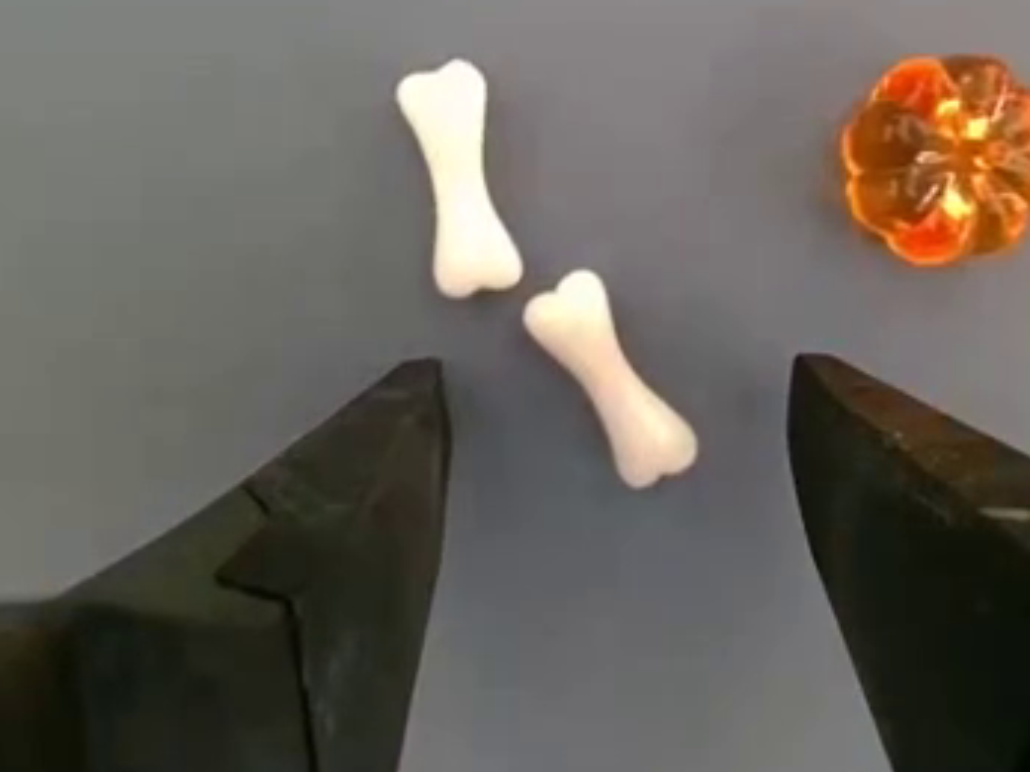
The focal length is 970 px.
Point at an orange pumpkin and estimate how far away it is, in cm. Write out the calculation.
Position in the image: (948, 158)
Endpoints: (948, 60), (948, 265)
Size in the image = 265 - 60 = 205 px
Actual size ≈ 2.3 cm
Depth = focal length × actual size / size in the image = 970 × 2.3 / 205 = 10.9 cm
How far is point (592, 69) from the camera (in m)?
0.11
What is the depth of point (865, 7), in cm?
11.1
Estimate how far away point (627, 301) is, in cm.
11.0
